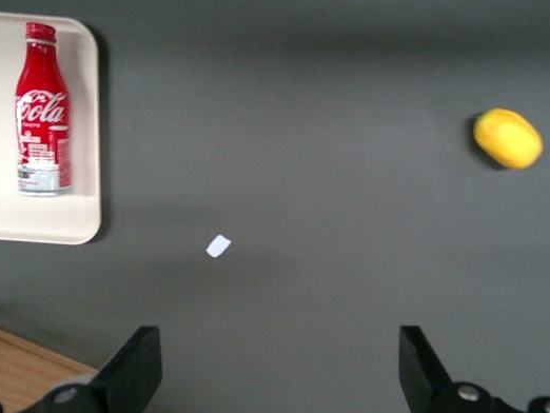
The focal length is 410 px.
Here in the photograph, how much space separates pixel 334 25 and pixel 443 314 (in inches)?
15.45

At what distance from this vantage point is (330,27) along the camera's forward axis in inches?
18.44

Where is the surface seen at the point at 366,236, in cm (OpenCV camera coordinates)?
(11.6, 3.8, 51.3)

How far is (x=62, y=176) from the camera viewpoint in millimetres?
496

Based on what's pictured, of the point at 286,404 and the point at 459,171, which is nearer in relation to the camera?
the point at 459,171

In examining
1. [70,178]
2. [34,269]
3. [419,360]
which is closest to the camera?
[419,360]

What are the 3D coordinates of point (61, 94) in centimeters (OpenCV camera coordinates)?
(-24.5, -13.0, 47.7)

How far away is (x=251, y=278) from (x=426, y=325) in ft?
0.787

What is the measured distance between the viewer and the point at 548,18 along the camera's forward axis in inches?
17.82

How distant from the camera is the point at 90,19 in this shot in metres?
0.481

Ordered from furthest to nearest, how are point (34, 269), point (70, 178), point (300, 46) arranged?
point (34, 269) > point (70, 178) > point (300, 46)

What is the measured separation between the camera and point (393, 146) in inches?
19.29

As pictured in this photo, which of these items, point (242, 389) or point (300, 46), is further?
point (242, 389)

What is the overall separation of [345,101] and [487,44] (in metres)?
0.183

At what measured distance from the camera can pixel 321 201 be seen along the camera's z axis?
50.7 cm

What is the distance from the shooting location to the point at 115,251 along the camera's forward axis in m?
0.532

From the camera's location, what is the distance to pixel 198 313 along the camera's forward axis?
21.32 inches

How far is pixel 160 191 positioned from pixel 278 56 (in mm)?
219

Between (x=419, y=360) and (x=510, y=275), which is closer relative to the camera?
(x=419, y=360)

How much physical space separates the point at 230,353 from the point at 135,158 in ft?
0.924

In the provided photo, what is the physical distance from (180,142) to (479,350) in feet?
1.570

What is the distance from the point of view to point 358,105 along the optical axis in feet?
1.584

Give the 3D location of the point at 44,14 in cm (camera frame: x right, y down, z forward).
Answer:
(-26.9, -22.6, 48.2)
